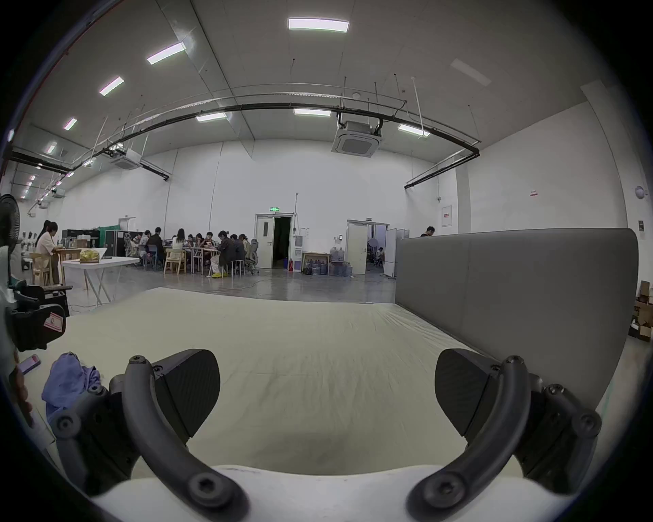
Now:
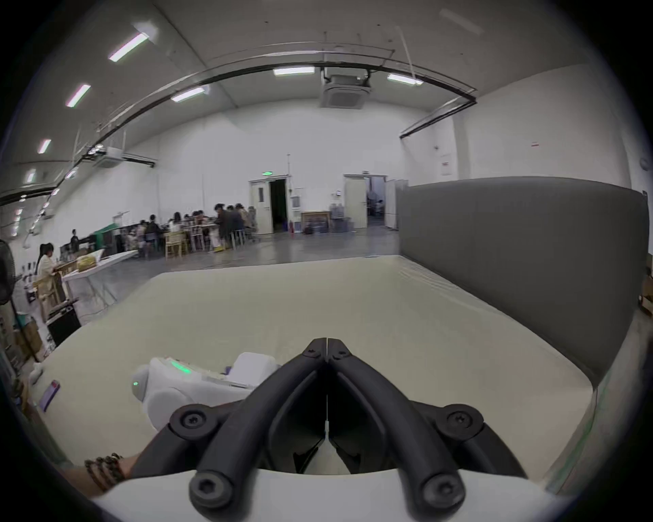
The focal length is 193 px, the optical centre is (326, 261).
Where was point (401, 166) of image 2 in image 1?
[403, 215]
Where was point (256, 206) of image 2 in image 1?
[260, 239]
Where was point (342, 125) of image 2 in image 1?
[351, 171]
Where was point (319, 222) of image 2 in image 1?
[319, 264]
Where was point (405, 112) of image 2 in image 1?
[412, 163]
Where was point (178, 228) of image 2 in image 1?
[180, 246]
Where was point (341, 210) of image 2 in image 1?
[341, 254]
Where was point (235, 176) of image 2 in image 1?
[243, 206]
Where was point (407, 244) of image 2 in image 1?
[402, 293]
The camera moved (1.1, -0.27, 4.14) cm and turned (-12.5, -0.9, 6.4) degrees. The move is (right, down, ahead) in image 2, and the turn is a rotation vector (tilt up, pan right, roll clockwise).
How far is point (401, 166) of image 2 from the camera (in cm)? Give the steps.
Match in image 1: (403, 215)
Lens distortion: too large to triangulate
Depth ≈ 700.4 cm
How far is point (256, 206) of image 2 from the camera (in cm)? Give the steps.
Match in image 1: (260, 239)
Lens distortion: small
Corrected for the turn = (260, 239) rotated by (12.5, 0.9, -6.4) degrees = (256, 203)
Disparity in y = 203 - 206 = -3 px, too small to triangulate
Depth ≈ 680.7 cm
